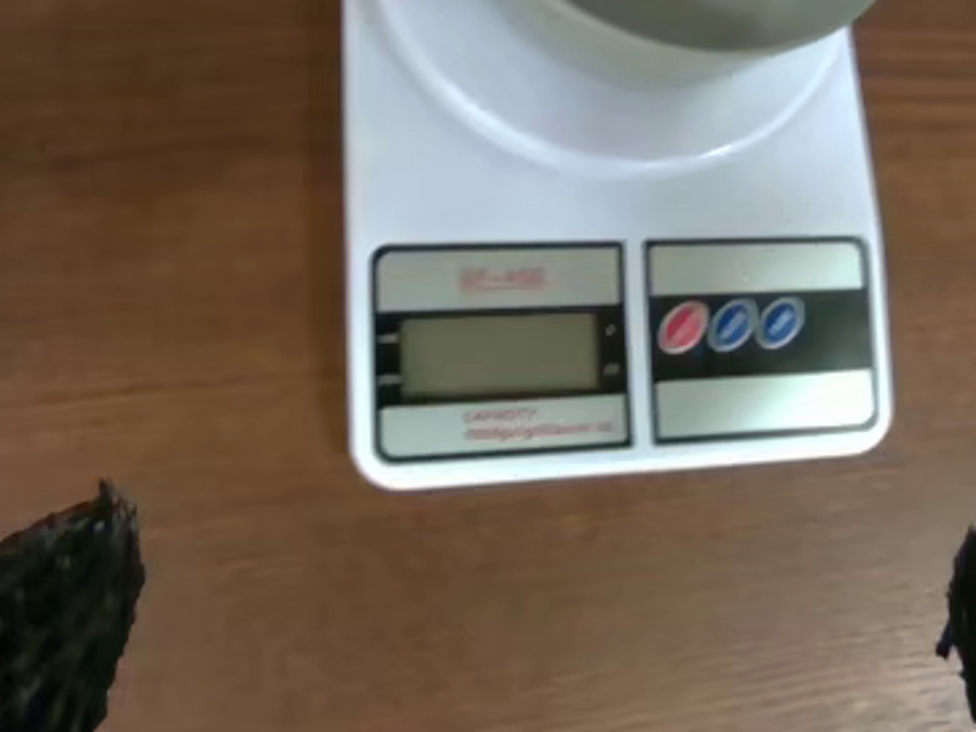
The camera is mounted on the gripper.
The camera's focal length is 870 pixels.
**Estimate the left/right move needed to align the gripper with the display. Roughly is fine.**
Left 1in

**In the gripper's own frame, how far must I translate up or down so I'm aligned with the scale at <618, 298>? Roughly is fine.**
Down 2in

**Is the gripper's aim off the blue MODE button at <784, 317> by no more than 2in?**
No

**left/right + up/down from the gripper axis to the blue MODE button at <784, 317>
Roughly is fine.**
Right 3in, down 2in

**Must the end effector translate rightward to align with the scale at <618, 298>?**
Yes

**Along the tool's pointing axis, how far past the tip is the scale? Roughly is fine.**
5in

